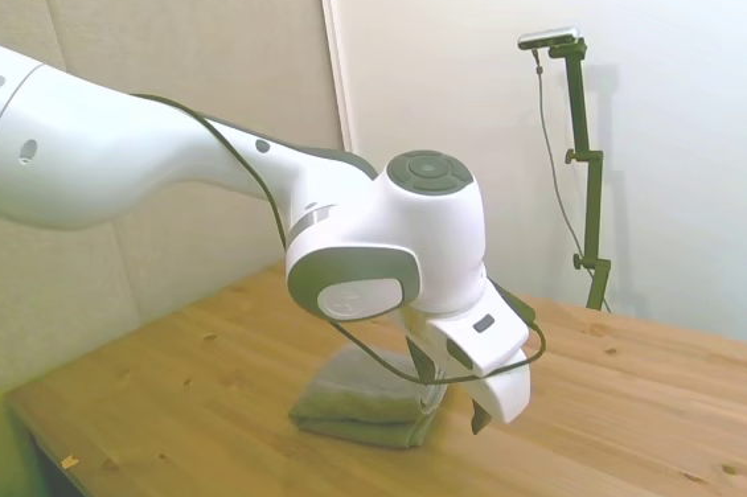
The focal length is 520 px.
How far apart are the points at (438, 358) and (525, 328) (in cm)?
12.1
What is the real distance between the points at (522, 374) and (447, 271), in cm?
13.2
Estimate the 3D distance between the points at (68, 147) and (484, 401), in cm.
42.0
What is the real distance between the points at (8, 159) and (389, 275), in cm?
26.5
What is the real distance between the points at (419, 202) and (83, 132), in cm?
23.5
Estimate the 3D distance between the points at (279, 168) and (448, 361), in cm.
26.1
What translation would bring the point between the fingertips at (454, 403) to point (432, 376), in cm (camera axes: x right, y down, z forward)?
-2.3, -2.5, 2.4
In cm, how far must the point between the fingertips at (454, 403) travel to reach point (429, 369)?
4.9
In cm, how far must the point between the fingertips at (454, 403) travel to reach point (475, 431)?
4.9
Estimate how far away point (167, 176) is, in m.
0.416
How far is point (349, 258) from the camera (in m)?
0.408
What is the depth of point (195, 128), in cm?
43.0
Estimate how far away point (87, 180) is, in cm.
33.4
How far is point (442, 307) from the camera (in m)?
0.462
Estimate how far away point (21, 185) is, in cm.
31.9
